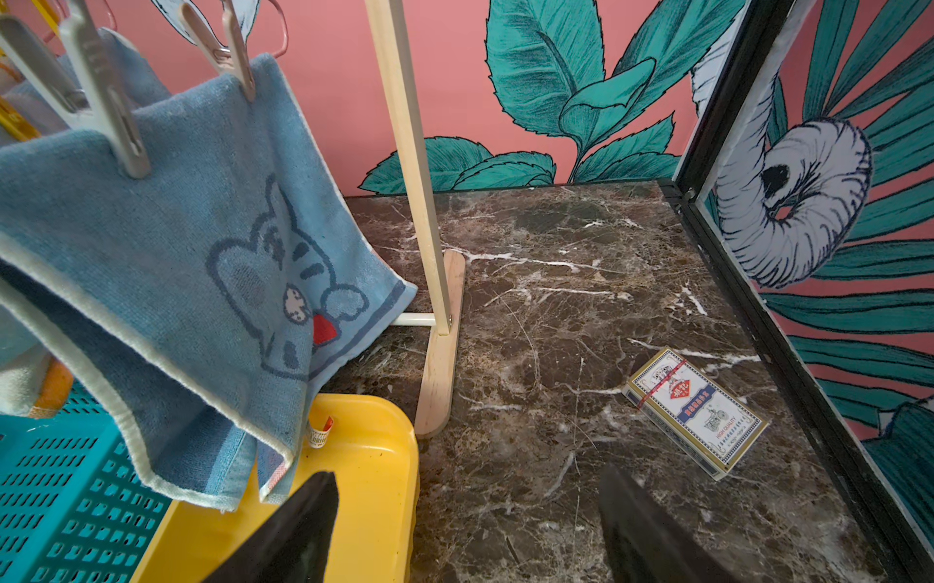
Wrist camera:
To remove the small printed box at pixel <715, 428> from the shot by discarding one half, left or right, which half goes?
right
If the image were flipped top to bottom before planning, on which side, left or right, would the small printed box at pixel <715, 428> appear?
right
